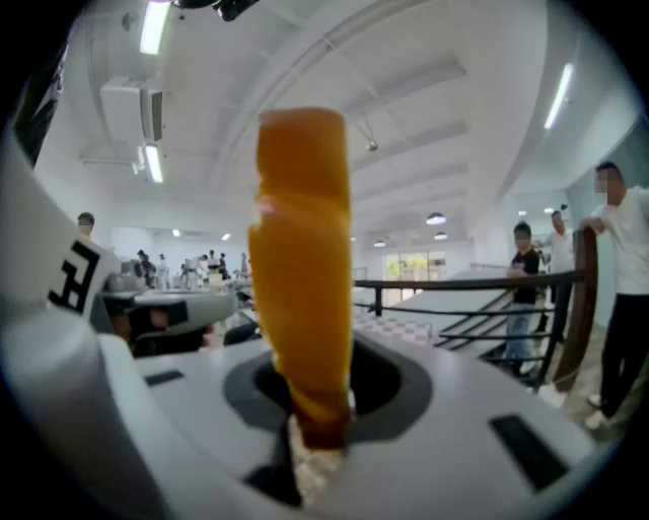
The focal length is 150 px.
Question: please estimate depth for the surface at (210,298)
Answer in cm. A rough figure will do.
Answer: Close to 12 centimetres.

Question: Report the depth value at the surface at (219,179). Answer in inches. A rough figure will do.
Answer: Roughly 122 inches.

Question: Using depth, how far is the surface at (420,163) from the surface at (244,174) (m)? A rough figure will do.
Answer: It comes to 4.13 metres.

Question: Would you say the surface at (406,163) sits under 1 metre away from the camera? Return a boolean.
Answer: False

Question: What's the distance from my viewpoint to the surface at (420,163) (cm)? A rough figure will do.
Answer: About 290 centimetres from the camera.

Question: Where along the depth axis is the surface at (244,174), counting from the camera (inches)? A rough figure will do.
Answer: Close to 123 inches.

